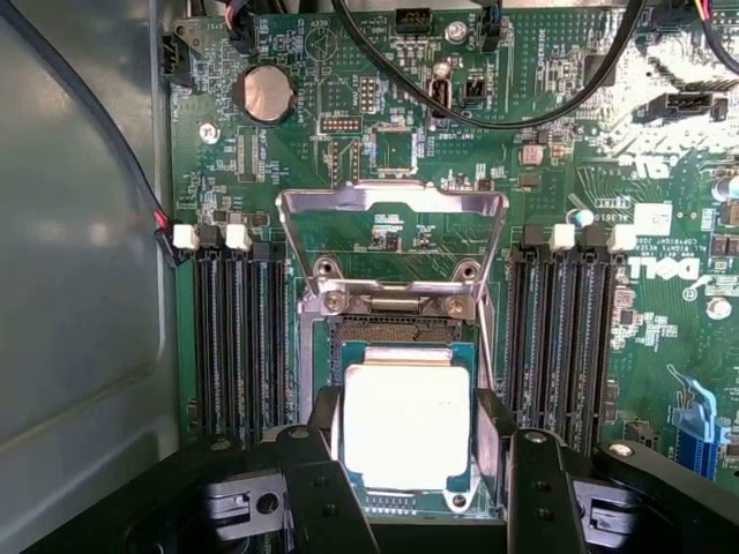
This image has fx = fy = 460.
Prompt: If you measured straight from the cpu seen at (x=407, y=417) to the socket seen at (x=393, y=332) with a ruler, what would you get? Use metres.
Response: 0.042 metres

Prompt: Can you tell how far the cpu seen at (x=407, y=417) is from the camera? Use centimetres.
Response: 14.1 centimetres

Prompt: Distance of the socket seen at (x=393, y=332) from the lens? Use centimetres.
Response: 17.6 centimetres

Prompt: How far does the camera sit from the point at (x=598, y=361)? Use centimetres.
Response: 17.5 centimetres

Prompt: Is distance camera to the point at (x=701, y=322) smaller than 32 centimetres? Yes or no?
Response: Yes

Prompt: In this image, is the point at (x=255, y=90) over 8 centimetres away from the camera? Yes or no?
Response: Yes

